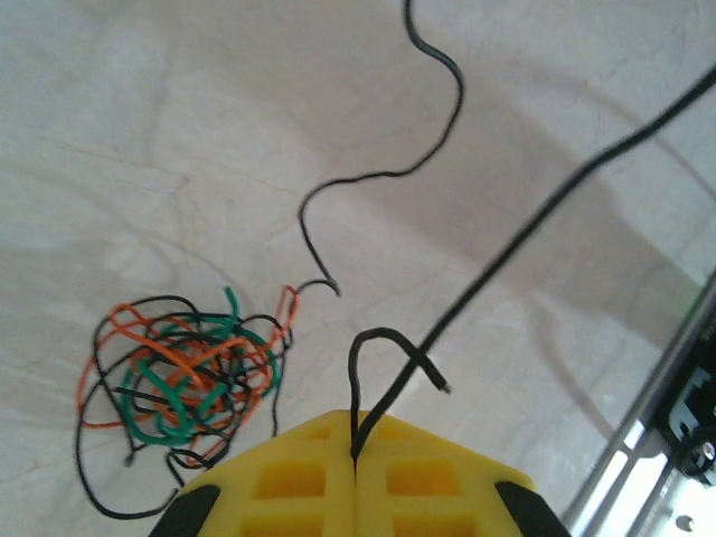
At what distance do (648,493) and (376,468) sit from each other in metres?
0.31

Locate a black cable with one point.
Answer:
(386,336)

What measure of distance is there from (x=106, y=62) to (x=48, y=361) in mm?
131

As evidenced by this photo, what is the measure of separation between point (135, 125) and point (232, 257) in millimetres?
72

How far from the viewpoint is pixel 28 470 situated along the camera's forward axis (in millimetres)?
167

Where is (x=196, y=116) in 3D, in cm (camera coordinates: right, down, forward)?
(-7.3, -7.2, 20.6)

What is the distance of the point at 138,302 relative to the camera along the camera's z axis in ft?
0.58

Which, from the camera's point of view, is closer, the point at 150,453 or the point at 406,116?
the point at 150,453

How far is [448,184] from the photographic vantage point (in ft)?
0.84

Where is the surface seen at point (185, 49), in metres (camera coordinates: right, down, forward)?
(-0.079, -0.105, 0.208)

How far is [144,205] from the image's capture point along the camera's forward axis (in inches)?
7.60

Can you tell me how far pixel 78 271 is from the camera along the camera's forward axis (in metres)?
0.18

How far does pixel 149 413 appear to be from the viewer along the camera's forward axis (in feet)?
0.57

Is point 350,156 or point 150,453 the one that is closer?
point 150,453

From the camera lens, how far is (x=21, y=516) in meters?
0.16

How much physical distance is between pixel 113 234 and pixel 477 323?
0.627ft

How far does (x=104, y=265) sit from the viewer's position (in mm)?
184

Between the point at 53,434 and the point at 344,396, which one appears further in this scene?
the point at 344,396
